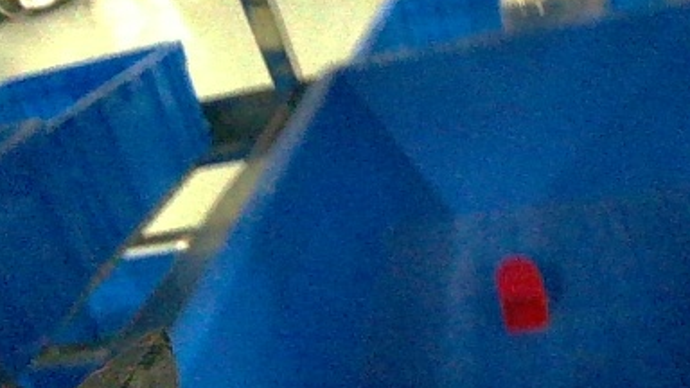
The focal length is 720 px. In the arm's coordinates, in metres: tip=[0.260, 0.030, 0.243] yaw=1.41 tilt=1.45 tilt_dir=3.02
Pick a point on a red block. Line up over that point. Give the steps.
Red block: pixel (523, 293)
Where the gripper would land: below the picture
Gap right in the picture ≈ -0.014 m
Gap up in the picture ≈ 0.305 m
Picture right, in the arm's axes = (cos(yaw), sin(yaw)) = (cos(1.41), sin(1.41)) = (0.160, 0.987)
Picture up, in the arm's axes = (-sin(yaw), cos(yaw)) = (-0.987, 0.160)
Move = gap right × picture right + gap up × picture up = -0.014 × (0.160, 0.987) + 0.305 × (-0.987, 0.160) = (-0.303, 0.035) m
Target = tip + move = (0.260, 0.030) + (-0.303, 0.035) = (-0.043, 0.065) m
Distance to move = √((-0.303)² + 0.035²) = 0.305 m
Lined up to begin with (within 0.02 m)? 0.305 ≥ 0.02, so no
